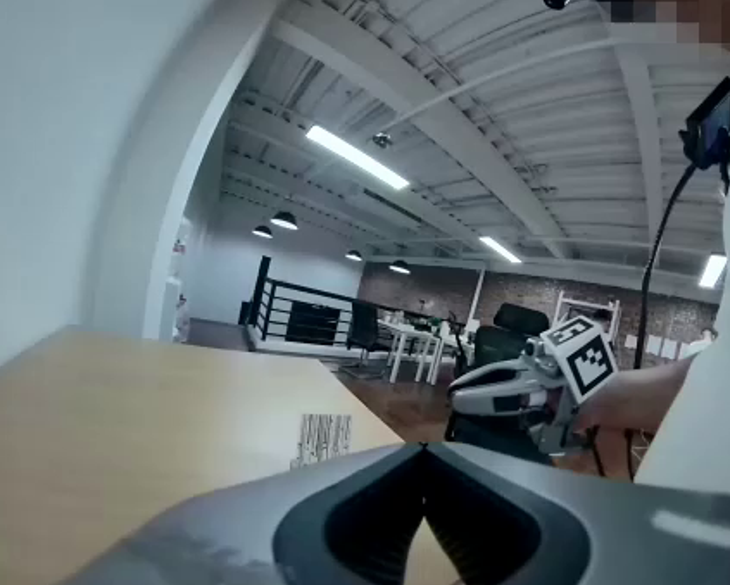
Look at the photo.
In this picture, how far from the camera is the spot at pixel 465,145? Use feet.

roughly 7 ft

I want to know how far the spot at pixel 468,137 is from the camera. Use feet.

roughly 7 ft

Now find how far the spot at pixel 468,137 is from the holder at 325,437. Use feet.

roughly 9 ft

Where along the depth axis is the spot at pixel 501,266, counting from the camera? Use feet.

roughly 15 ft

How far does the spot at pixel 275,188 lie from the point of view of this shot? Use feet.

roughly 17 ft

